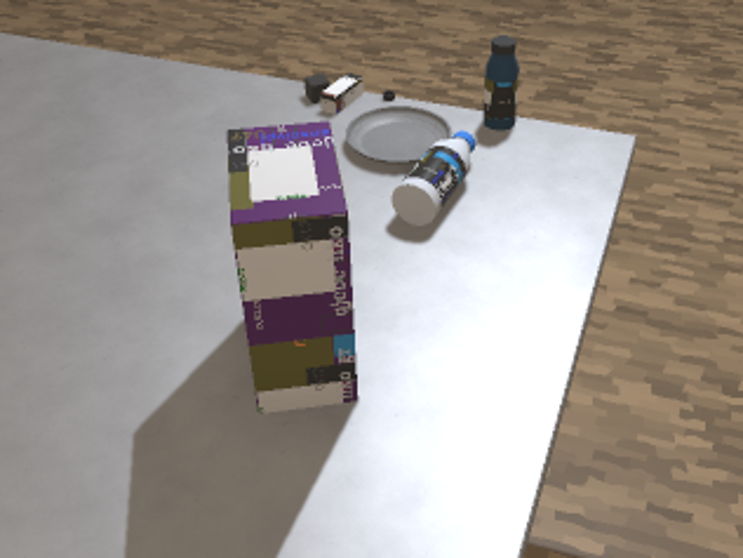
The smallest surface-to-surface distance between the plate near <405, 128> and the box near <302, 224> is 0.24 m.
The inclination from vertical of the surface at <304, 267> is 0°.
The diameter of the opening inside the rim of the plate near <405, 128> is 0.13 m.
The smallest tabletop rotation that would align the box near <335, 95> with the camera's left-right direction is 58°.
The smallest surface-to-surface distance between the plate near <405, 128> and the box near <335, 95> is 0.04 m.
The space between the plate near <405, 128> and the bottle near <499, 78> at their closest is 0.05 m.
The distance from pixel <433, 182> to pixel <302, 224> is 0.34 m.
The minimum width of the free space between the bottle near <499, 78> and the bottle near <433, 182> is 0.08 m.
